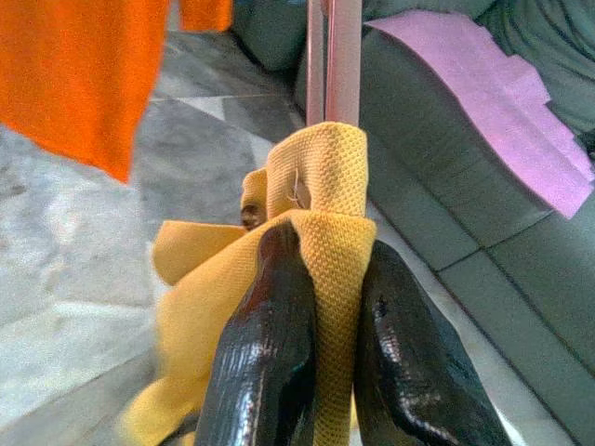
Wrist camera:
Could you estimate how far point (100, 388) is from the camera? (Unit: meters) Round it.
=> 0.65 m
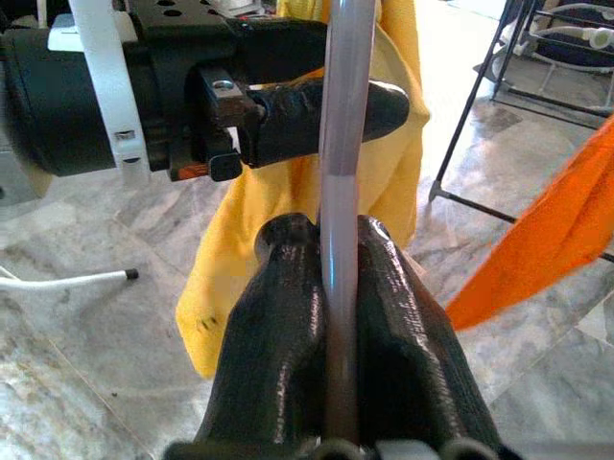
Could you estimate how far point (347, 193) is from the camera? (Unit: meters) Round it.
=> 0.07 m
